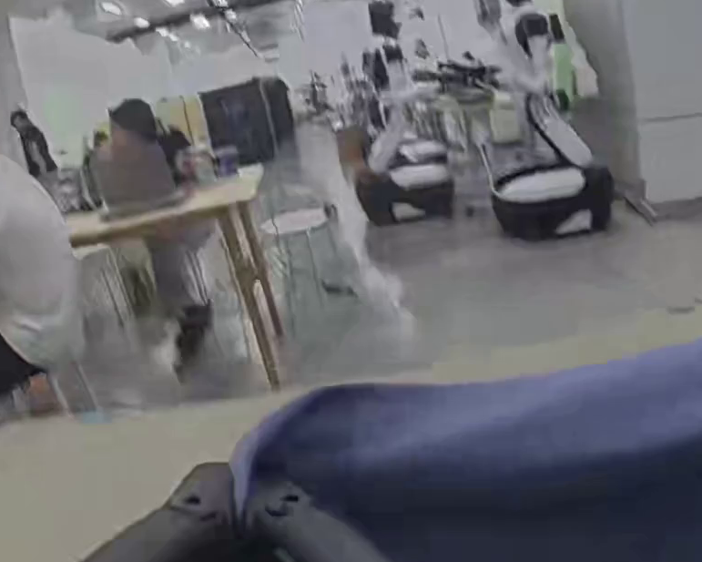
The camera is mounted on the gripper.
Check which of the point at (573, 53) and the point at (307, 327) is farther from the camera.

point at (573, 53)

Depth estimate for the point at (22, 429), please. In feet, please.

3.1

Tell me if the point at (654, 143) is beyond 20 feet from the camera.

Nope

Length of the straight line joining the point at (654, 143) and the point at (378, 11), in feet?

6.7

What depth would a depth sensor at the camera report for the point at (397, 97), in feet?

11.2

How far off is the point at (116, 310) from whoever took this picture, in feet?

9.2

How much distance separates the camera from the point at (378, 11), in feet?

11.0

